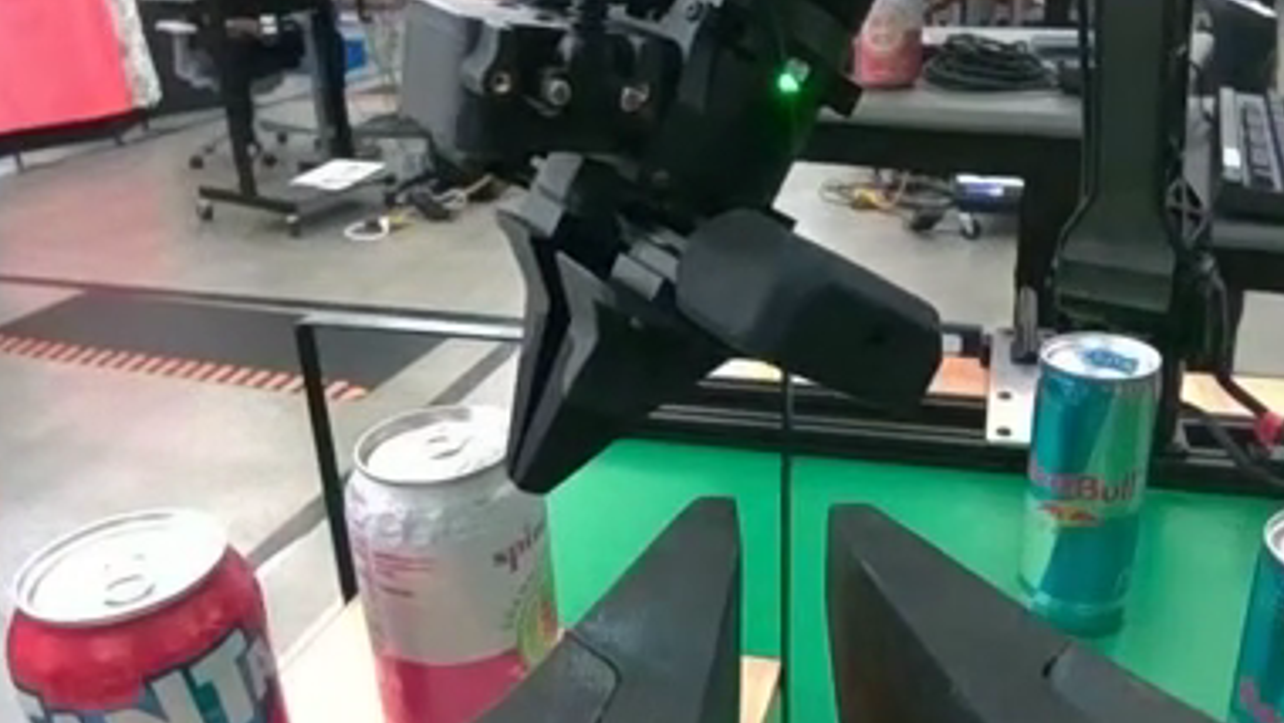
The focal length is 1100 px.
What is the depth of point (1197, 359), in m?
0.62
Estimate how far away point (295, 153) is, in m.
4.60
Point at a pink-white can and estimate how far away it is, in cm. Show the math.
Position in the image: (451, 549)
Edges: (364, 596), (550, 560)
Size in pixels = sqrt((550 - 364)^2 + (596 - 560)^2) = 189 px
Physical size ≈ 6.5 cm
Distance from the camera = focal length * physical size / size in pixels = 1100 * 6.5 / 189 = 37.8 cm
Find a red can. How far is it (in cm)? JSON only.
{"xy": [136, 646], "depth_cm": 27.8}
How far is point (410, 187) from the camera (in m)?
4.35
